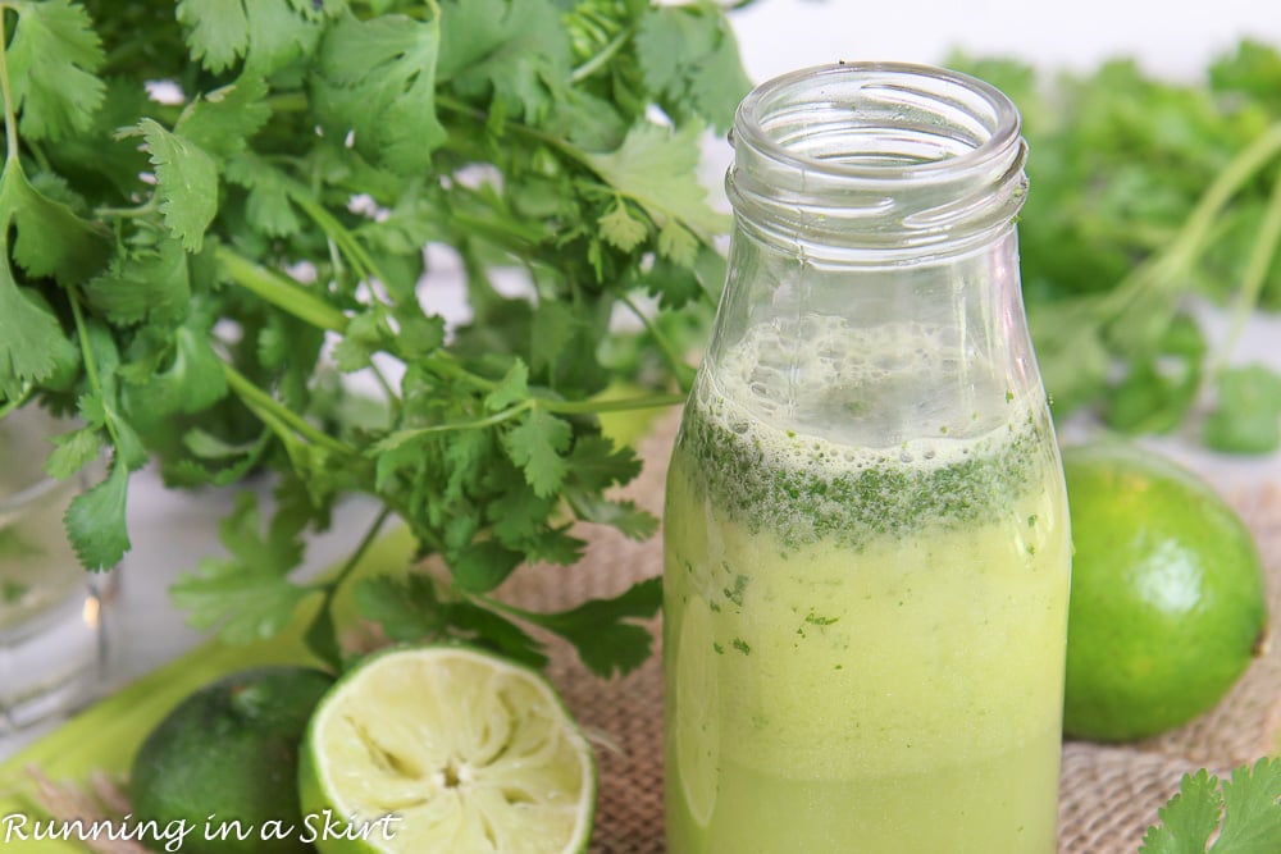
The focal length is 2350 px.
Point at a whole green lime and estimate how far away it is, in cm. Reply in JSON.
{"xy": [1153, 594], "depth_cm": 42.3}
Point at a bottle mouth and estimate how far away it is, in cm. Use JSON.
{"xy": [878, 158], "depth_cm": 36.3}
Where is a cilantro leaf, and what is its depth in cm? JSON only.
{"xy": [382, 88], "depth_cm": 37.4}
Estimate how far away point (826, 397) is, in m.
0.349
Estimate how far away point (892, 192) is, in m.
0.333
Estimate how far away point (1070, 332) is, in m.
0.564
